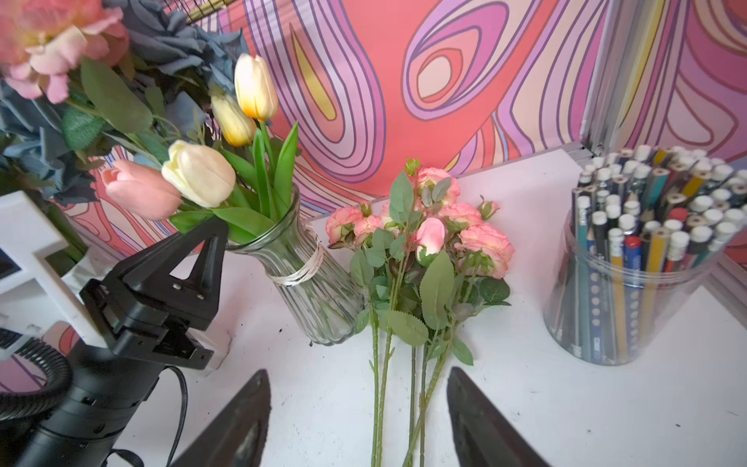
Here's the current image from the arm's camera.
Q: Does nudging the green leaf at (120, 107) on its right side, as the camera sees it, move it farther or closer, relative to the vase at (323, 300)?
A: Farther
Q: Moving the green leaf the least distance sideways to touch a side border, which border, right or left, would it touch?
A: Left
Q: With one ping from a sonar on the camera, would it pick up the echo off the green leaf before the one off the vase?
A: Yes
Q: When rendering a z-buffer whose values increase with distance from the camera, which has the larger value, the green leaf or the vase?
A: The vase
